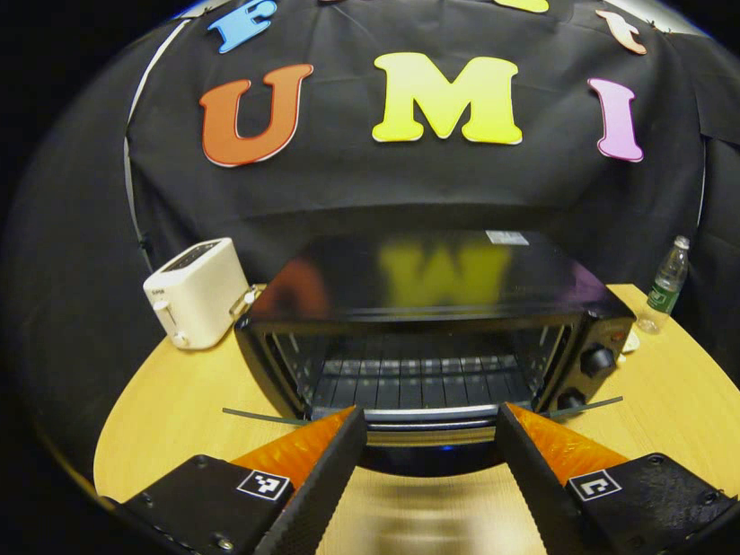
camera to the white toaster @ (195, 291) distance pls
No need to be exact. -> about 41cm
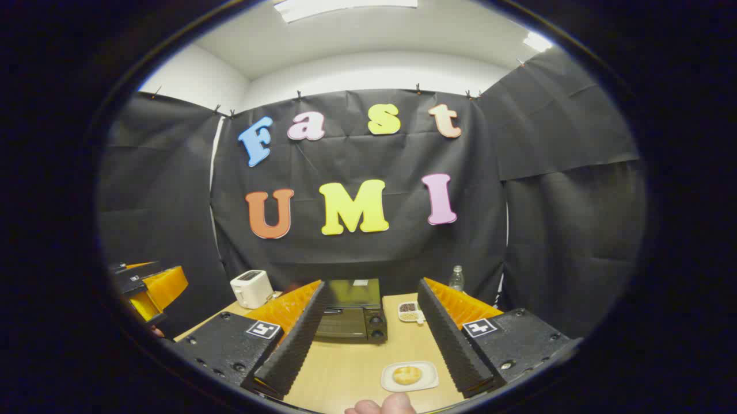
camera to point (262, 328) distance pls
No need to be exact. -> about 6cm
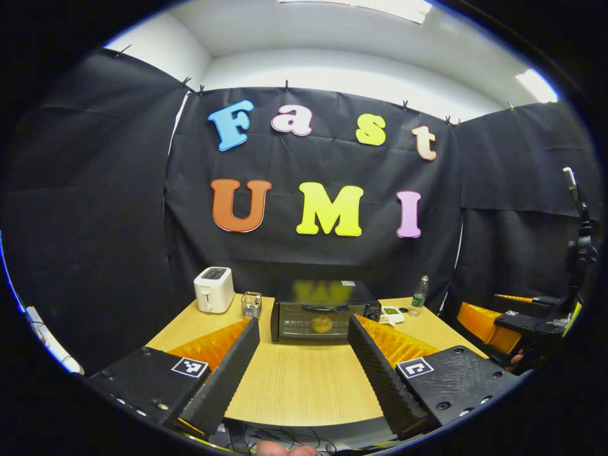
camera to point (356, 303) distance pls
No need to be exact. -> about 53cm
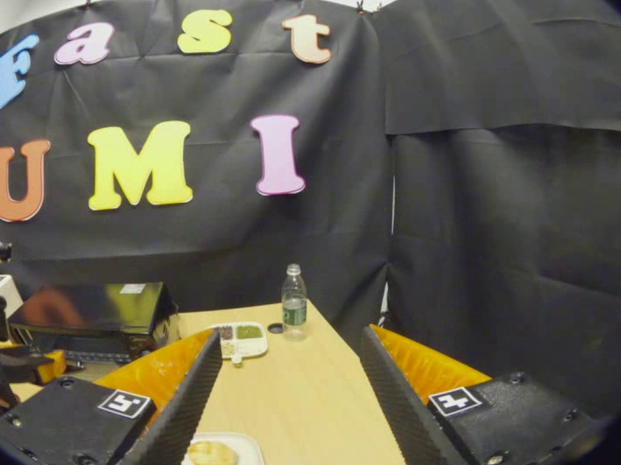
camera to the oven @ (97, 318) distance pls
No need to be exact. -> about 38cm
